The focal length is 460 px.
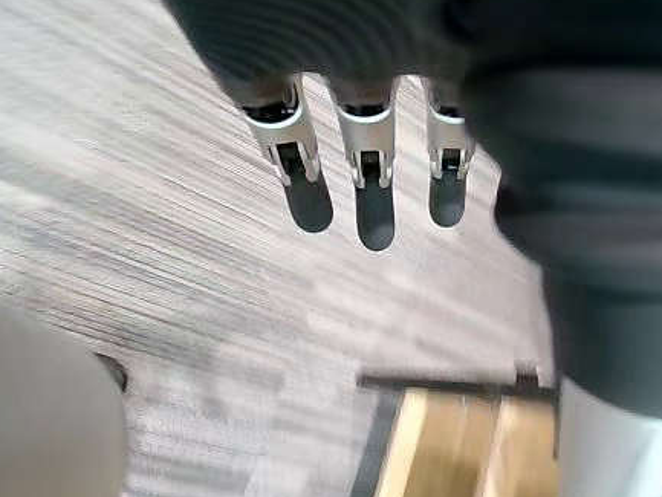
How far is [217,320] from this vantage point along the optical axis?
0.580 meters

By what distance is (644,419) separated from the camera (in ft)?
0.190

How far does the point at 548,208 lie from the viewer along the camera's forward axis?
5.8 centimetres

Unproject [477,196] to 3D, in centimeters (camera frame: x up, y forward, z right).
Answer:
(9.3, 79.6, 26.0)

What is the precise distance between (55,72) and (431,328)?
0.562 m

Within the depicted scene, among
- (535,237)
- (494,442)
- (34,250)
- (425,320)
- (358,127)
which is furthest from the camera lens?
(425,320)

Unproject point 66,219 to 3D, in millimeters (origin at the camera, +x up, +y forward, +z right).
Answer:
(28, 544, -275)

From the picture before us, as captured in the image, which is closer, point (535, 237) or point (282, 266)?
point (535, 237)

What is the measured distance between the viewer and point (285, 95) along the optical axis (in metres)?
0.101

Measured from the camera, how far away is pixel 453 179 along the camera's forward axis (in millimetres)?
151

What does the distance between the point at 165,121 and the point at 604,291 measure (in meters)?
0.614

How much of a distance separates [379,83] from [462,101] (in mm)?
24

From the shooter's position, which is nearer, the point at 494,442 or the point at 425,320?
the point at 494,442

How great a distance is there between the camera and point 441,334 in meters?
0.709

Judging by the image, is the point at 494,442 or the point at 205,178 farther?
the point at 205,178

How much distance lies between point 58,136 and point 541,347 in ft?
2.529

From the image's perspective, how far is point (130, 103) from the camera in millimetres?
593

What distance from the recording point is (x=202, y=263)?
1.929 feet

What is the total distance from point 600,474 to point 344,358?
1.920ft

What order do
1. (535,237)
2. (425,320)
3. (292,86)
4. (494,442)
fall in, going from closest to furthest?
(535,237) < (292,86) < (494,442) < (425,320)

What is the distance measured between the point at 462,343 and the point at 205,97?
0.509 metres

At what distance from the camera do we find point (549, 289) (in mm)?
63

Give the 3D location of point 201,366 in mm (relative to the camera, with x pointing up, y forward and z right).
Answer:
(-140, 561, -151)
